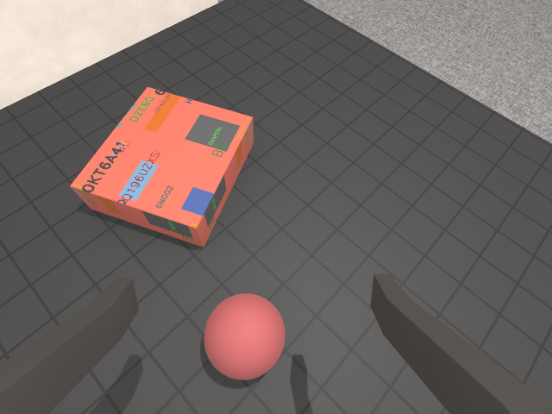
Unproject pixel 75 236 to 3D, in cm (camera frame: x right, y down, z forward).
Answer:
(-17.8, 2.6, 28.9)

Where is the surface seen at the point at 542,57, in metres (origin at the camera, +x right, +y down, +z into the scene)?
(1.531, -0.858, 1.865)

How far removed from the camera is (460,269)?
0.959ft

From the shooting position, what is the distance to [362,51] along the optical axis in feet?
1.44

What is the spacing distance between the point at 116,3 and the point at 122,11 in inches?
0.63

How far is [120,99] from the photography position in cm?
37.2

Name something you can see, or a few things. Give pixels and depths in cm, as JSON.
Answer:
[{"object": "ball", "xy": [244, 336], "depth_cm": 20.3}, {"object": "box", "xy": [168, 166], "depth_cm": 28.2}]

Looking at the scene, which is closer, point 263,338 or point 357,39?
point 263,338

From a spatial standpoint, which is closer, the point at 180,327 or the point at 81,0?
the point at 180,327

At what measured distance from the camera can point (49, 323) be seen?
0.25 meters

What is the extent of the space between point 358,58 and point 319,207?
0.24 m

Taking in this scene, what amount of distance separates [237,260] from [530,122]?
189.9 centimetres

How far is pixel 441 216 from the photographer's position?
31.8 cm

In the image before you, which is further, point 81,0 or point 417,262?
point 81,0

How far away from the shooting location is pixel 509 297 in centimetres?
28.2

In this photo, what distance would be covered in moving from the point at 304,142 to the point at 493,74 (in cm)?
193.6

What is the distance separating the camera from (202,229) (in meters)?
0.27

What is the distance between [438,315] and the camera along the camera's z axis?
0.891 feet
